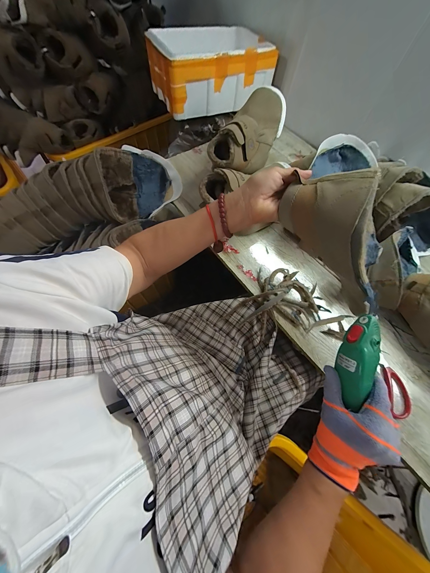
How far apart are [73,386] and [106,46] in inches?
49.55

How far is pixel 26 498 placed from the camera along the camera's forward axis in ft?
0.35

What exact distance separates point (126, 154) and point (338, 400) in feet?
2.32

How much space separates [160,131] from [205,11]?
0.49 meters

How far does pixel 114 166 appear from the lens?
0.58m

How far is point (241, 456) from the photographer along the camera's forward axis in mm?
267

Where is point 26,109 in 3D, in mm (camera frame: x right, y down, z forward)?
(-816, -769, 892)

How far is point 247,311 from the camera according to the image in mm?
514

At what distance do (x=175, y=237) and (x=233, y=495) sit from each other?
0.34 m

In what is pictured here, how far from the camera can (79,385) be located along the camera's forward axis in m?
0.17

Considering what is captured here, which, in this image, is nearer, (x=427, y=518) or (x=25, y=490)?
(x=25, y=490)

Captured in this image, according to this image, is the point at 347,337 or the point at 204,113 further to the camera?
the point at 204,113

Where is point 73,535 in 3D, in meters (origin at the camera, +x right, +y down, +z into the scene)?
(-0.083, 0.146, 0.120)

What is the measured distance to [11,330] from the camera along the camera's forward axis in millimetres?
145

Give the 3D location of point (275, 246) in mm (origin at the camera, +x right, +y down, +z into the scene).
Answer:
(176, -116, 595)

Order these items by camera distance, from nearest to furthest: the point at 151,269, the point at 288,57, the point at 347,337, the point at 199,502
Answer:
1. the point at 199,502
2. the point at 347,337
3. the point at 151,269
4. the point at 288,57

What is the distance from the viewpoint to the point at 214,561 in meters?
0.19

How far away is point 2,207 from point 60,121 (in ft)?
2.26

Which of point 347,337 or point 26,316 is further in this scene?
point 347,337

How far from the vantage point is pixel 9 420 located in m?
0.12

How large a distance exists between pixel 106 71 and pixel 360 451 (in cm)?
158.3

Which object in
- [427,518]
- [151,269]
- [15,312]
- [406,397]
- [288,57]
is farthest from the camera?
[427,518]

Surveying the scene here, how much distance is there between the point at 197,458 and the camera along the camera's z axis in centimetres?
21.1
